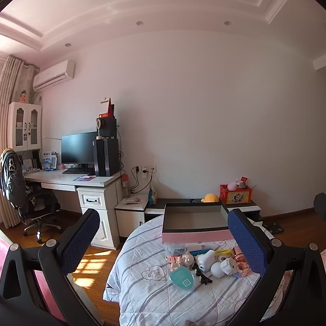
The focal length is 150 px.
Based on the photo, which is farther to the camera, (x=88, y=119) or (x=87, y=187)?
(x=88, y=119)

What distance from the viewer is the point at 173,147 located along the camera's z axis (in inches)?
66.26

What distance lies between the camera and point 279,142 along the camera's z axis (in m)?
1.547

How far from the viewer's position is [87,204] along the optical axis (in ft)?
4.160

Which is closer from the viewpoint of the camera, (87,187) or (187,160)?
(87,187)

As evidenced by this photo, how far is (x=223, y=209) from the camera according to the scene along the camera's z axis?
0.666 metres

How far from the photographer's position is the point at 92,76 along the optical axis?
1.671 metres

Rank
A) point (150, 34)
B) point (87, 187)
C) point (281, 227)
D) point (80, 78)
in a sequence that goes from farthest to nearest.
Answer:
point (80, 78)
point (150, 34)
point (281, 227)
point (87, 187)

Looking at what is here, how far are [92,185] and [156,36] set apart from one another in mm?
1960

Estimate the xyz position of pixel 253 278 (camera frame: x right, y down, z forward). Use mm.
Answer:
(245, 308, 272)

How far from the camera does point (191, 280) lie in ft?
0.927

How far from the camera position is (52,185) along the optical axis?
4.214 ft

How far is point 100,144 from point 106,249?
106.9 cm

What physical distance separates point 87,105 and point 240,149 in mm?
1950

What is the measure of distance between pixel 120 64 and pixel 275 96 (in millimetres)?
2047

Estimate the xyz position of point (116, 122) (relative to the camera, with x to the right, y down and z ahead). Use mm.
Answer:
(-509, -445, 1593)

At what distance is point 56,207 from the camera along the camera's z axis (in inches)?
58.84
